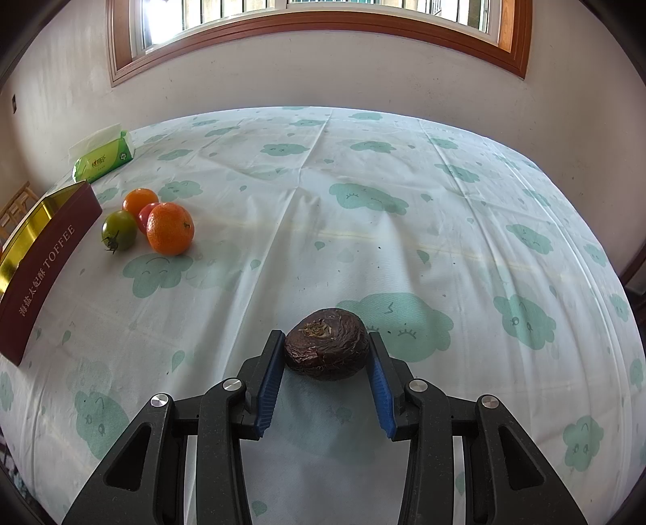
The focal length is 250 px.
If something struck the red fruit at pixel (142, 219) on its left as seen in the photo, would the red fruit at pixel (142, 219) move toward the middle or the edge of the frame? the middle
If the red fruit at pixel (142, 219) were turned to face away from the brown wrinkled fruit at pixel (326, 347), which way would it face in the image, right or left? left
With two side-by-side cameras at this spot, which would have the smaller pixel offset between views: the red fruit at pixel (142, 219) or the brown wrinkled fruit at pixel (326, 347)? the red fruit
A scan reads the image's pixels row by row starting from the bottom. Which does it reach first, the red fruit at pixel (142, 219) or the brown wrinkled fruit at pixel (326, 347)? the brown wrinkled fruit
